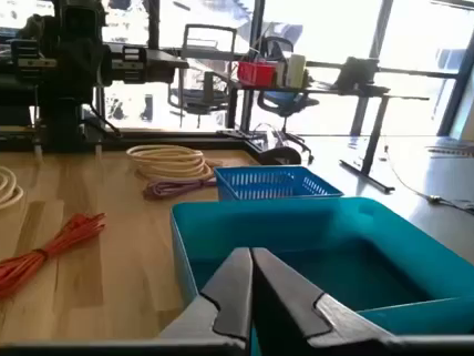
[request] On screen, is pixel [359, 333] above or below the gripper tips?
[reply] Pixel [359, 333] appears below the gripper tips in the 2D image.
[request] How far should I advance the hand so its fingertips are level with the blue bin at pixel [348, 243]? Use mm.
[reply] 279 millimeters along the approach axis.
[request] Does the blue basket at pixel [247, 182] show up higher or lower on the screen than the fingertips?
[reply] The blue basket at pixel [247, 182] is higher in the picture.
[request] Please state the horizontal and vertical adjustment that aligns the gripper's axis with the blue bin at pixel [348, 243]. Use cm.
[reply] In the gripper's frame, pointing the fingers straight at the blue bin at pixel [348, 243] calls for a shift of 13.7 centimeters to the right and 14.0 centimeters down.
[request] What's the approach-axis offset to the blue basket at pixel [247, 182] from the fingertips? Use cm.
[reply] Around 41.2 centimeters to go.
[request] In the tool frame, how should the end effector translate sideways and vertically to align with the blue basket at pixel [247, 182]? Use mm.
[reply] You'd move 27 millimeters to the right and 109 millimeters down.
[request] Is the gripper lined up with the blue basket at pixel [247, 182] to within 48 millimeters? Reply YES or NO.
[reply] NO
